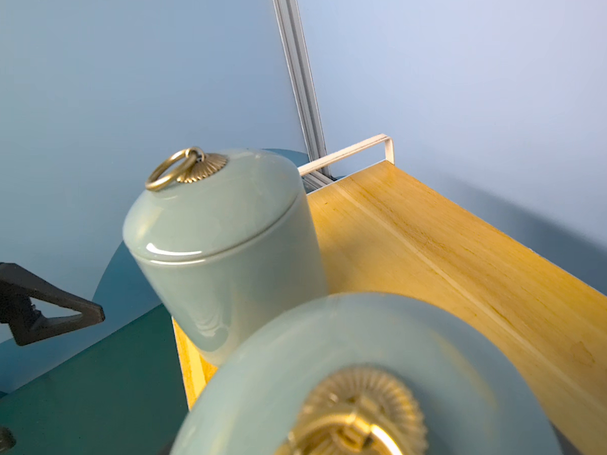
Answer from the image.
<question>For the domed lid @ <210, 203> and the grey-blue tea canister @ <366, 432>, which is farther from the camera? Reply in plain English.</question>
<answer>The domed lid.</answer>
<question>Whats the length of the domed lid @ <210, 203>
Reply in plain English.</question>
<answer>I'd put the domed lid @ <210, 203> at 0.071 metres.</answer>
